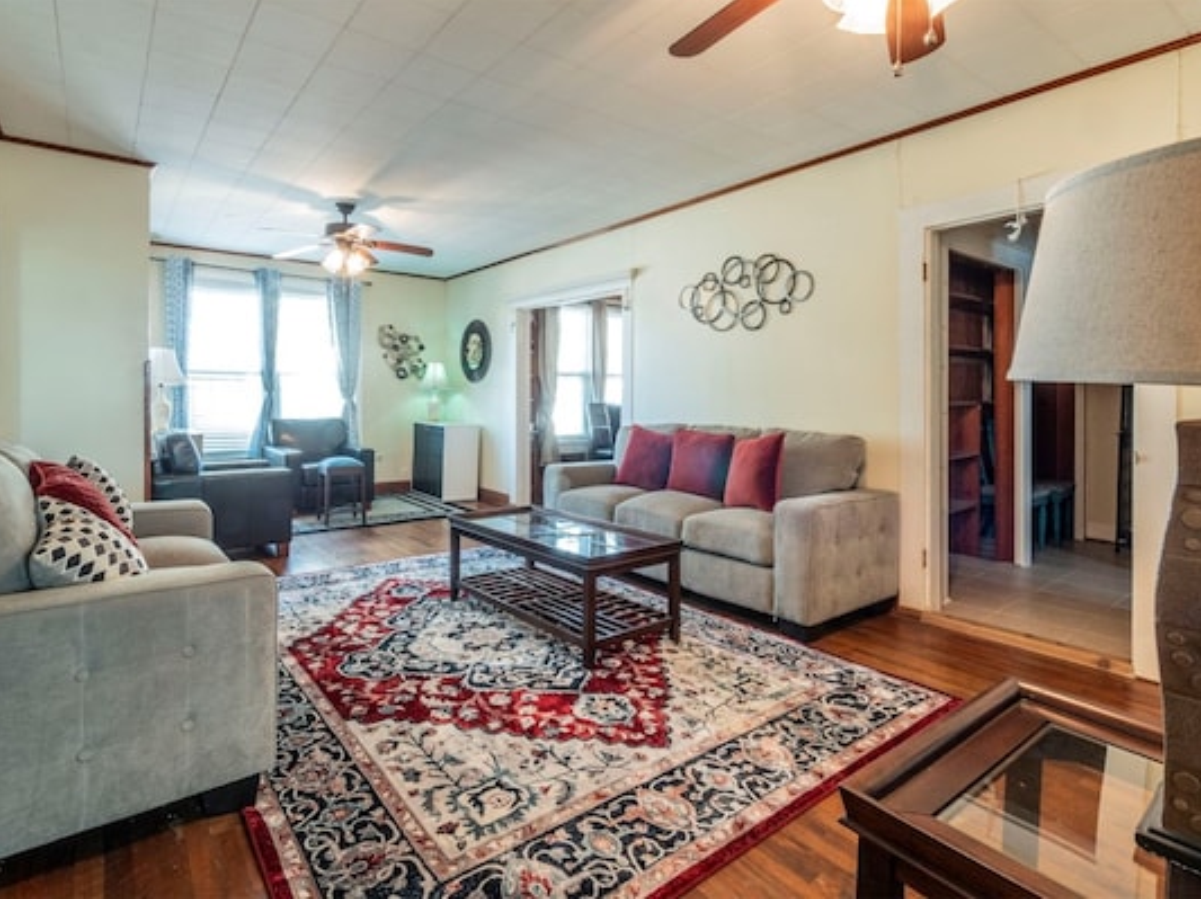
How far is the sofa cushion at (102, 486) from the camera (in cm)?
271.6
